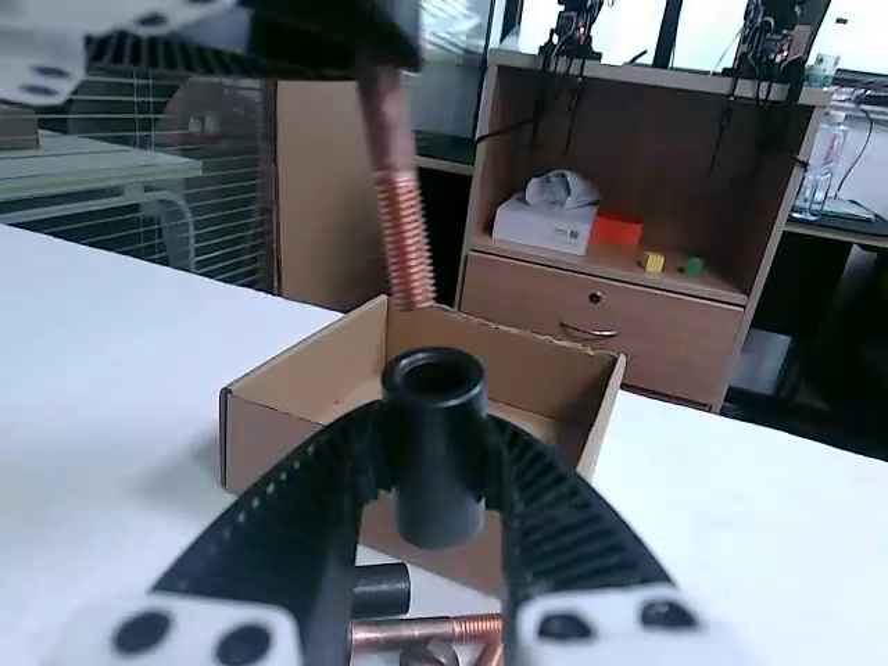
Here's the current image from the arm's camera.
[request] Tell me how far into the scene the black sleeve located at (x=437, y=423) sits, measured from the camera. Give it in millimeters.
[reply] 118mm
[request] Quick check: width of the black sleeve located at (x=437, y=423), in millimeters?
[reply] 20mm
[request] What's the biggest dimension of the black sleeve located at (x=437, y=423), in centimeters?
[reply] 4.3cm
